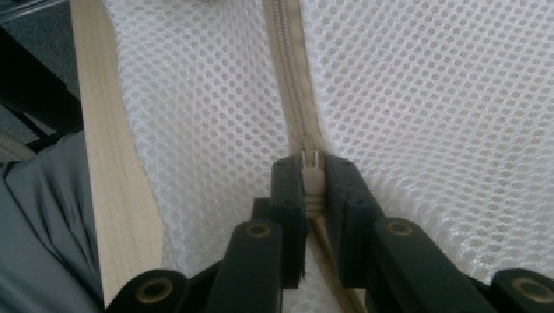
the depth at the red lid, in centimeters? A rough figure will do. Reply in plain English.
There isn't a red lid in this view.

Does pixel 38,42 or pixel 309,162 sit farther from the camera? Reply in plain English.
Of pixel 38,42 and pixel 309,162, the camera is farther from pixel 38,42.

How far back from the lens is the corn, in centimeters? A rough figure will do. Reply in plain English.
I can't tell, because I don't see any corn.

